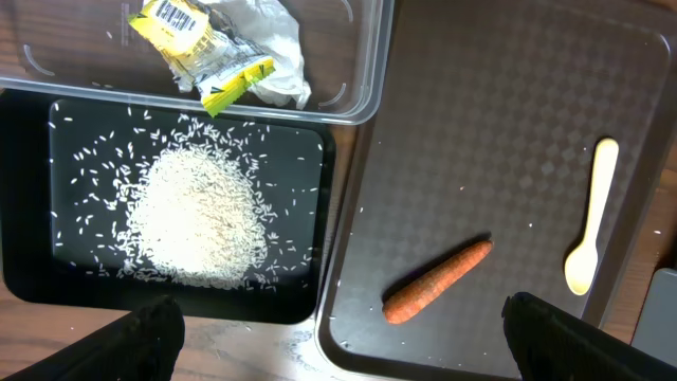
Question: Along the gripper's axis, how far is the spoon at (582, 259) ahead of the jaws?
A: 21.7 centimeters B: 44.8 centimeters
Answer: A

Question: What move in the gripper's own frame would carry the fingertips to the black tray at (525, 77)?
A: 17.7 centimeters to the left, 2.6 centimeters down and 27.1 centimeters forward B: 17.7 centimeters to the left, 2.6 centimeters up and 27.1 centimeters forward C: 17.7 centimeters to the right, 2.6 centimeters down and 27.1 centimeters forward D: 17.7 centimeters to the right, 2.6 centimeters up and 27.1 centimeters forward
Answer: D

Question: Tell me the sideways distance I'd have to cover to line up with the spoon.
A: 25.2 centimeters to the right B: 25.2 centimeters to the left
Answer: A

